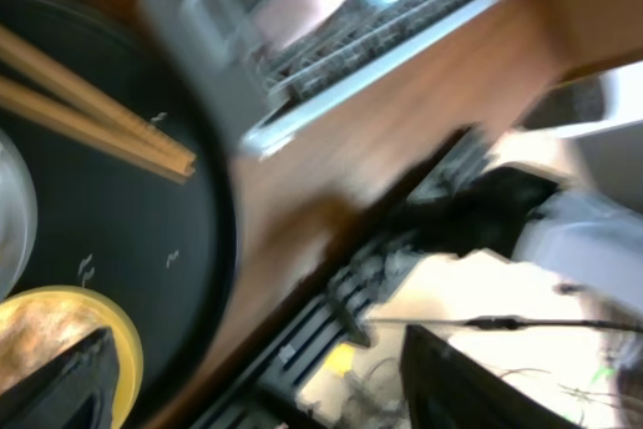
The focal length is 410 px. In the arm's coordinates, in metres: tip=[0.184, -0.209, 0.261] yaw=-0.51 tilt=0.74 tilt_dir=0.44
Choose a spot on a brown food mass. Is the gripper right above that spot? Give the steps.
Brown food mass: pixel (50, 323)
Where the gripper would land: (104, 281)
Error right in the image ≈ -0.039 m
Error up in the image ≈ -0.030 m
Image right, in the arm's axes = (cos(yaw), sin(yaw)) = (cos(-0.51), sin(-0.51)) = (0.873, -0.488)
Image up, in the arm's axes = (-sin(yaw), cos(yaw)) = (0.488, 0.873)
Move = error right × image right + error up × image up = -0.039 × (0.873, -0.488) + (-0.030) × (0.488, 0.873) = (-0.049, -0.007) m
New position = tip + move = (0.184, -0.209) + (-0.049, -0.007) = (0.135, -0.216) m
Distance to move = √((-0.049)² + (-0.007)²) = 0.049 m
Lined up (within 0.02 m)? 0.049 ≥ 0.02, so no
